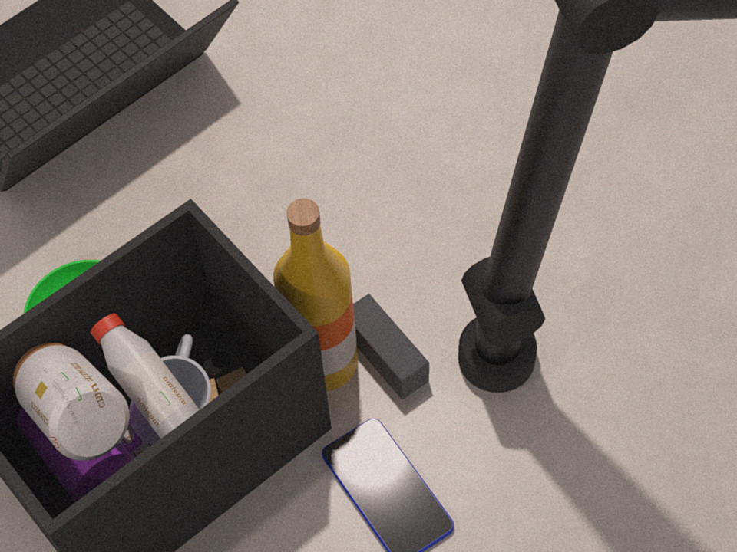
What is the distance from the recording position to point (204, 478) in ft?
4.346

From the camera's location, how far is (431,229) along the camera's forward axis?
5.200 feet

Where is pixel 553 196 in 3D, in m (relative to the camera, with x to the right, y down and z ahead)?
(0.161, -0.069, 1.192)

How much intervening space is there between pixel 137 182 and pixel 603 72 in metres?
0.732

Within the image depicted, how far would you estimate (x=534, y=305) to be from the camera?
135.0cm

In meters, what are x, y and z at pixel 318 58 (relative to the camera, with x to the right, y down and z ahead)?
(-0.062, -0.273, 1.718)

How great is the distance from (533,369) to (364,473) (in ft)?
0.711

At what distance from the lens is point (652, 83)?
1.681 metres

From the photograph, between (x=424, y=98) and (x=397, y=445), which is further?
(x=424, y=98)

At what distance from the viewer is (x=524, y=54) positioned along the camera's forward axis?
1.711 meters

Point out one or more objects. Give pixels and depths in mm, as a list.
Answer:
- jar (71, 401): 1211 mm

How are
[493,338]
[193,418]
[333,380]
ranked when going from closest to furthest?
[193,418]
[493,338]
[333,380]

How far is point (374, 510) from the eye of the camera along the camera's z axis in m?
1.407

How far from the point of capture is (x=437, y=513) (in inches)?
55.22

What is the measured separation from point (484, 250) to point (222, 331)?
0.312 m

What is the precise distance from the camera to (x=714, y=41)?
1711 mm

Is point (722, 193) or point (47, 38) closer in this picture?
point (722, 193)

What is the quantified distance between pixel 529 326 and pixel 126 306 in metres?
0.408
